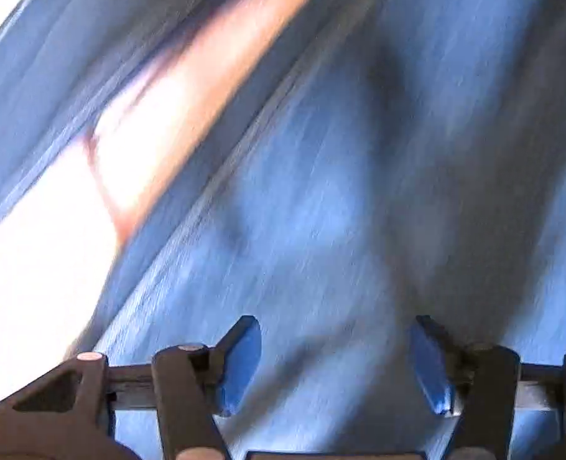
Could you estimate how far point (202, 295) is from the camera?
7.3 inches.
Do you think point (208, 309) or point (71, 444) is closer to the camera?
Point (71, 444).
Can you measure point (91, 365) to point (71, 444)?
1.2 inches.
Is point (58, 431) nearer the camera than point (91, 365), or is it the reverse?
Point (58, 431).
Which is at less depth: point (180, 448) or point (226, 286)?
Point (180, 448).
